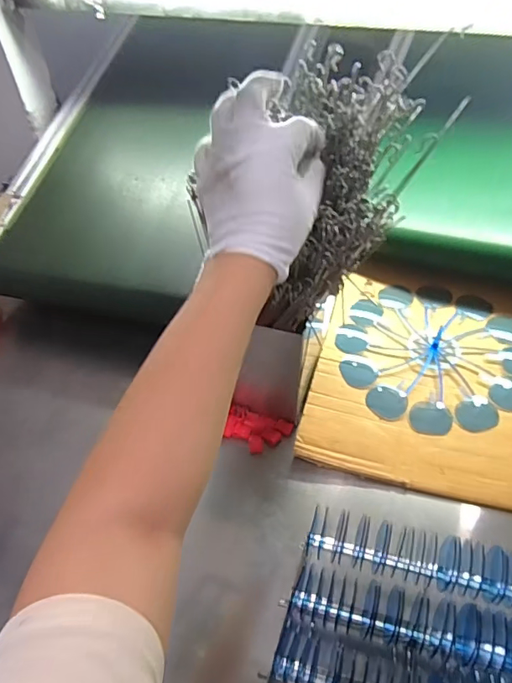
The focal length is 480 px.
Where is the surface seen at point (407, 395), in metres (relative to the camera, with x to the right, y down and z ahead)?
(0.243, 0.099, 0.776)

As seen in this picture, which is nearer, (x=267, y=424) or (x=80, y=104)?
(x=267, y=424)

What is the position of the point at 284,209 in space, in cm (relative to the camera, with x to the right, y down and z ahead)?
(2.0, -8.9, 38.4)

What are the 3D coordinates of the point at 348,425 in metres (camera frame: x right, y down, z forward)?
(0.143, 0.141, 0.737)

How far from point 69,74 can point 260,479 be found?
1.039 metres

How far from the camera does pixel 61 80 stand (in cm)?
123.8

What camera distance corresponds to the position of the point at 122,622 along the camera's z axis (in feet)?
0.687

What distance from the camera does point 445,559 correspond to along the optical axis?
51.2 cm

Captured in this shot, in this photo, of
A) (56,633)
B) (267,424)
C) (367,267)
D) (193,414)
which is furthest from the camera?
(367,267)

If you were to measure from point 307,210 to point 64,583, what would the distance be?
1.041 ft

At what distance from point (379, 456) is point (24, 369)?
640 millimetres

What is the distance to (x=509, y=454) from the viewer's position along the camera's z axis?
0.696m

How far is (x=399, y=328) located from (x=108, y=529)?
70.7 cm

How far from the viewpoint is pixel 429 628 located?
48.6cm

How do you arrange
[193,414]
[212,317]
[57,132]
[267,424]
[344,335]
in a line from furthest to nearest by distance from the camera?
1. [57,132]
2. [344,335]
3. [267,424]
4. [212,317]
5. [193,414]

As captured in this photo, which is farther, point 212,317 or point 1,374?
point 1,374

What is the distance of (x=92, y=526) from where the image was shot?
0.257m

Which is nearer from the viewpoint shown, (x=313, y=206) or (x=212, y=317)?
(x=212, y=317)

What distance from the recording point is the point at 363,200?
0.494 m

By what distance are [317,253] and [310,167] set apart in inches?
3.34

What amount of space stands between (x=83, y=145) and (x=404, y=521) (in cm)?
96.2

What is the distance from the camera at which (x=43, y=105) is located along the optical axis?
1219 mm

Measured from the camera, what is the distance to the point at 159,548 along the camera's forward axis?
10.75 inches
